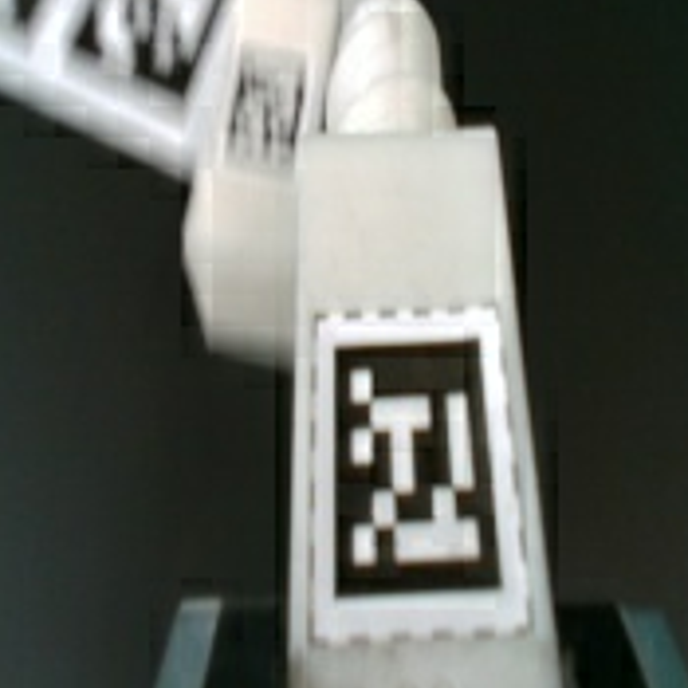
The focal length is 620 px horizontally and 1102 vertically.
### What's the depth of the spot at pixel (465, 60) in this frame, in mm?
It's roughly 217 mm from the lens.

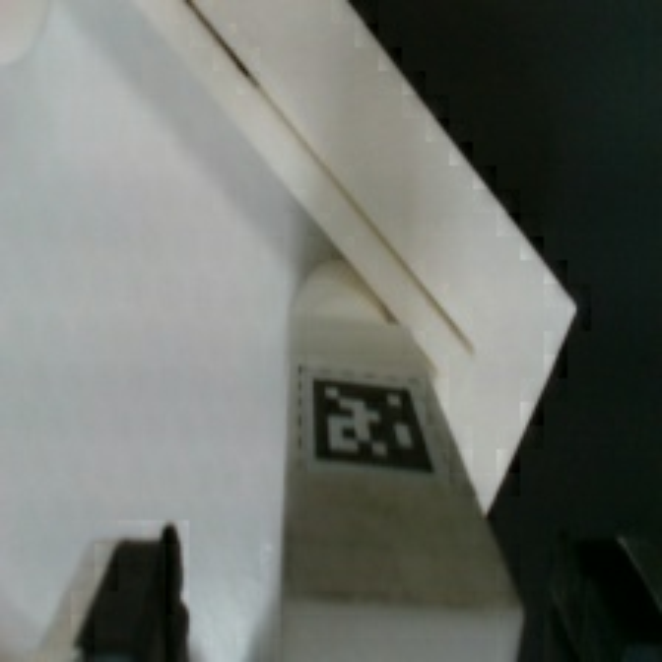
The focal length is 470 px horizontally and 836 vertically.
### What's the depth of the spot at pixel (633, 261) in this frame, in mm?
It's roughly 150 mm from the lens.

